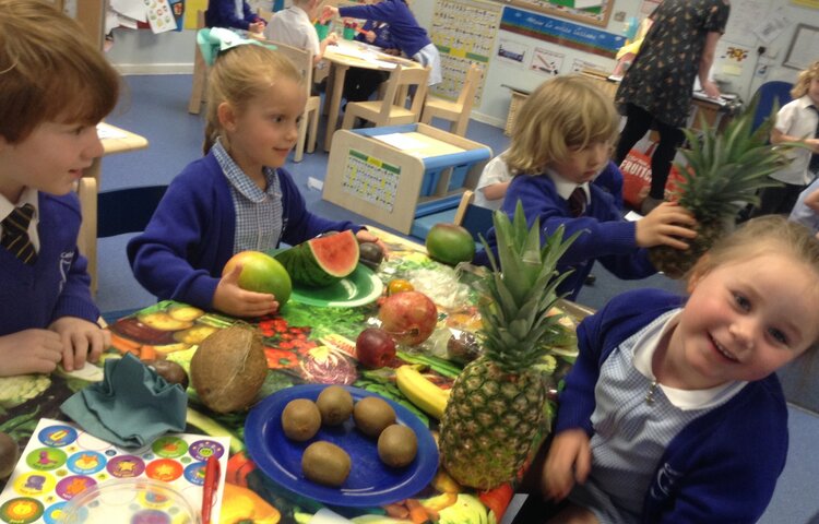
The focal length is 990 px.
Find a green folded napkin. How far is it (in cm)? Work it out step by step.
Position in the image: (129, 405)
Edges: (60, 406), (187, 404)
Apparent size = √((187 − 60)² + (406 − 404)²) = 127 px
Real size ≈ 14.5 cm
Depth = focal length × real size / apparent size = 990 × 14.5 / 127 = 113.0 cm
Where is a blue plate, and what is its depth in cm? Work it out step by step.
Position in the image: (345, 437)
Edges: (245, 430), (432, 476)
Apparent size = √((432 − 245)² + (476 − 430)²) = 193 px
Real size ≈ 22.6 cm
Depth = focal length × real size / apparent size = 990 × 22.6 / 193 = 115.9 cm
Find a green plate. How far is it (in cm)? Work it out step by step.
Position in the image: (342, 290)
Edges: (291, 299), (382, 284)
Apparent size = √((382 − 291)² + (299 − 284)²) = 92 px
Real size ≈ 14.8 cm
Depth = focal length × real size / apparent size = 990 × 14.8 / 92 = 159.3 cm
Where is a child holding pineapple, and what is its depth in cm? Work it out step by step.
Position in the image: (571, 189)
Edges: (532, 93), (632, 276)
Apparent size = √((632 − 532)² + (276 − 93)²) = 209 px
Real size ≈ 40.9 cm
Depth = focal length × real size / apparent size = 990 × 40.9 / 209 = 193.7 cm
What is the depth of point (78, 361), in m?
1.21
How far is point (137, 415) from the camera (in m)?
1.13
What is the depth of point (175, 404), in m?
1.14
